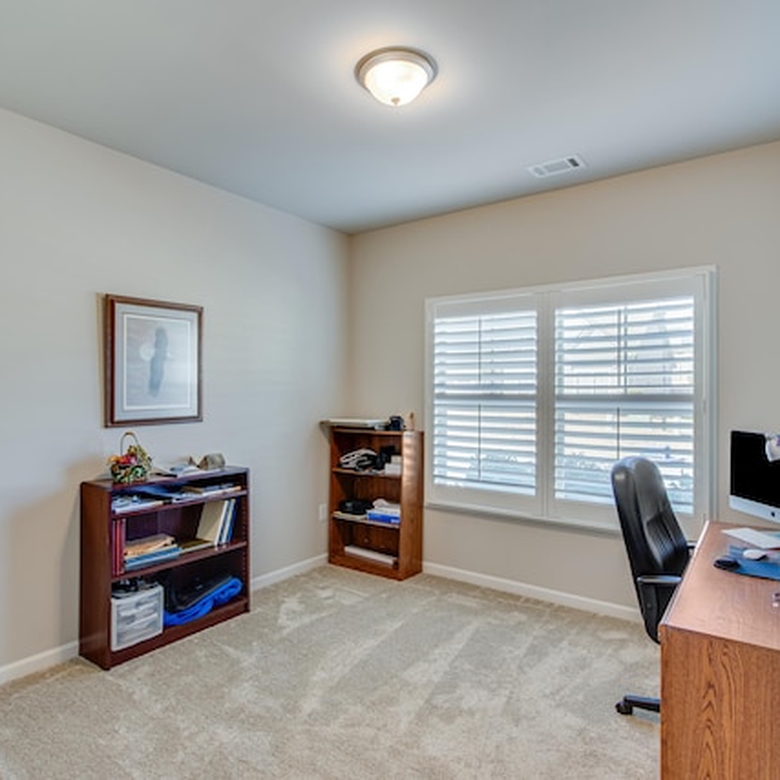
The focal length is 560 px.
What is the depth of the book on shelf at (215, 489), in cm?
328.2
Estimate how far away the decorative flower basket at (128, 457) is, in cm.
289.5
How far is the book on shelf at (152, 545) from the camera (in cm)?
298.2
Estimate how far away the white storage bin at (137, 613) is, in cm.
282.6
